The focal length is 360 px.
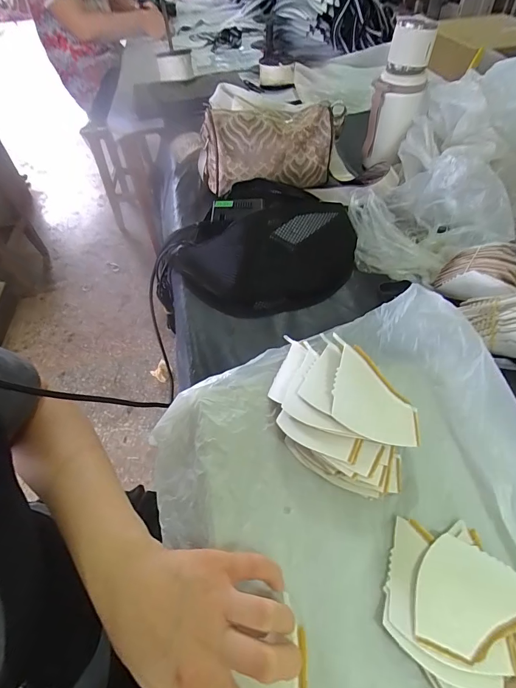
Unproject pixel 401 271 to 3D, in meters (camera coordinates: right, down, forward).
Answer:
(0.205, -0.103, 0.516)

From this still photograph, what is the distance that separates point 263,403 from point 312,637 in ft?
0.622

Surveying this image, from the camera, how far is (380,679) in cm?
23.9

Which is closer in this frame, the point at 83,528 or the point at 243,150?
the point at 83,528

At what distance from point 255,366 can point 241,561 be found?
198 mm

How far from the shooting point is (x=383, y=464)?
308 millimetres

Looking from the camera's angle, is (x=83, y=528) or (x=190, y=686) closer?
(x=190, y=686)

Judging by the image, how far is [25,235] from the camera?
1702 mm

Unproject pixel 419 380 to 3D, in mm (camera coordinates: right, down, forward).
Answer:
(177, 40, 396)

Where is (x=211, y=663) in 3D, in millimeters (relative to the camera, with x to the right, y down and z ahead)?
(-28, 196, 220)

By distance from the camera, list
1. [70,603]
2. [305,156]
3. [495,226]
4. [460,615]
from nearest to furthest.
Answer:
[460,615]
[70,603]
[495,226]
[305,156]

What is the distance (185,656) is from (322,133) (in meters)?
0.722

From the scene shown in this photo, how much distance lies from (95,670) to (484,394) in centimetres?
42.1

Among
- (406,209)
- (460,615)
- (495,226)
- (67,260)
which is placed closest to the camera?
(460,615)

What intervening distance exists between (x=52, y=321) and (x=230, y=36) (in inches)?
51.15

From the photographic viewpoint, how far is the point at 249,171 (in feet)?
2.091

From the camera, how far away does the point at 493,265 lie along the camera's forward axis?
45.0 cm

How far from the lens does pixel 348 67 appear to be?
1.035 meters

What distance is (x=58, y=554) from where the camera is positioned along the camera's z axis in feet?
1.011

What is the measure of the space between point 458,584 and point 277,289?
1.224 feet

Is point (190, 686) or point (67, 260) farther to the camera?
point (67, 260)

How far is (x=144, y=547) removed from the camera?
0.875 ft

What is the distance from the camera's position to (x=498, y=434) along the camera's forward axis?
32.9cm
